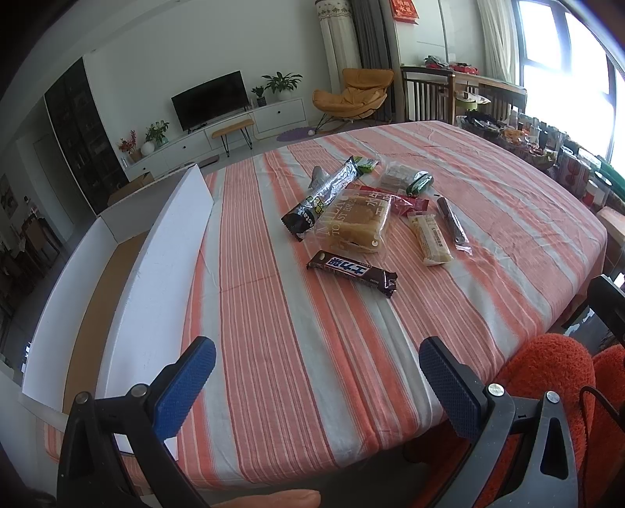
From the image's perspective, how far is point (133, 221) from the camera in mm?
425

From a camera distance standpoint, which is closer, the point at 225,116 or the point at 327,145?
the point at 327,145

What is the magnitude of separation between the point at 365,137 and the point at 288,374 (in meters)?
0.637

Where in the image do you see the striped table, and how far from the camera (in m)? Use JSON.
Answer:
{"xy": [508, 187], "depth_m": 0.353}

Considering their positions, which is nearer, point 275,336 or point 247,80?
point 275,336

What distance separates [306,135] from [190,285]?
7.870 feet

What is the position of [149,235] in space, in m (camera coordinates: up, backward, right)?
(0.040, -0.236, -0.197)

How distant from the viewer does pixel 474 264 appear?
0.826 feet

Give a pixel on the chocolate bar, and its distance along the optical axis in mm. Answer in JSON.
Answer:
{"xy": [352, 271], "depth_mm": 257}

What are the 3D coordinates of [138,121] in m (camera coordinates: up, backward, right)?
(1.805, -1.925, -2.171)

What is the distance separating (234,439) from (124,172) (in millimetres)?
3375

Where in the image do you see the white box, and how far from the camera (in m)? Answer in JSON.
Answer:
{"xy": [164, 250], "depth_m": 0.252}

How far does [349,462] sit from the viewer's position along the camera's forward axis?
0.506 feet

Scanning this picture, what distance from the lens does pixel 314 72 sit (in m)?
2.199

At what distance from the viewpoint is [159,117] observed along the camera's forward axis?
201.1 cm

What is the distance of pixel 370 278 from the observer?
0.249m

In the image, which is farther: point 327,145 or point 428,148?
point 327,145

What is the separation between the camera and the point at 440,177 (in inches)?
15.80

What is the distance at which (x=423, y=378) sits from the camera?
181 millimetres

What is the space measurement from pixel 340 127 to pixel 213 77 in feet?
5.393
